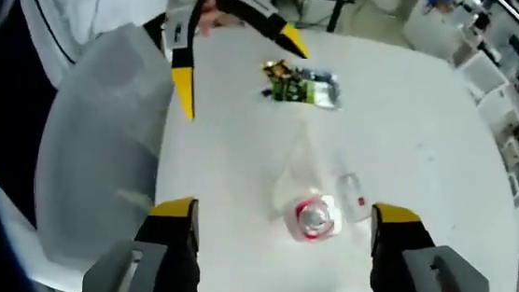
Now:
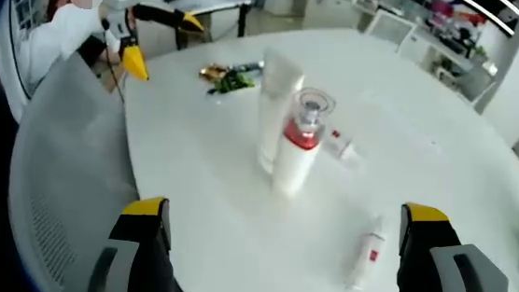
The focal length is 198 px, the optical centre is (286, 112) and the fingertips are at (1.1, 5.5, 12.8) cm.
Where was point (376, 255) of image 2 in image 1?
out of view
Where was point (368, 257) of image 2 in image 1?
out of view
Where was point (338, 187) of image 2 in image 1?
[328, 250]
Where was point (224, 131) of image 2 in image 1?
[258, 146]
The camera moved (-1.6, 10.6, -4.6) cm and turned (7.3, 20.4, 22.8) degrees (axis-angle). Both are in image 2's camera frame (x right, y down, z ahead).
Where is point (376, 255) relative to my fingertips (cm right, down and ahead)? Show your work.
Same point in image 1: out of view, so can't triangulate
Depth by eye ≈ 19.1 cm
Right of the camera ≈ 11.9 cm
Down from the camera ≈ 18.8 cm
From the fingertips = (right, down, depth) − fingertips = (11.9, 18.8, 19.1) − (1.1, 5.5, 12.8) = (10.8, 13.3, 6.3) cm
Would the fingertips close on that exact spot? no
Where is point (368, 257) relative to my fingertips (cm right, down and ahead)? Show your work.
Same point in image 1: out of view, so can't triangulate
Depth by eye ≈ 18.9 cm
Right of the camera ≈ 10.6 cm
Down from the camera ≈ 18.7 cm
From the fingertips = (right, down, depth) − fingertips = (10.6, 18.7, 18.9) − (1.1, 5.5, 12.8) = (9.5, 13.2, 6.1) cm
Would the fingertips close on that exact spot? no
